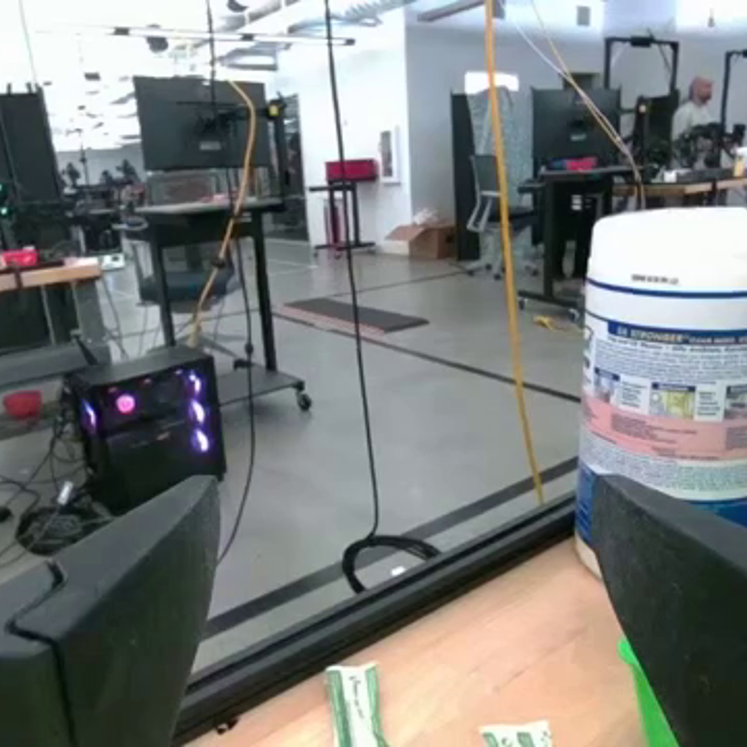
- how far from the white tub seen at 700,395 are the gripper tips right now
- 10.3 inches
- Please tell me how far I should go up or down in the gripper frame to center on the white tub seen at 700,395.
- down 2.3 inches
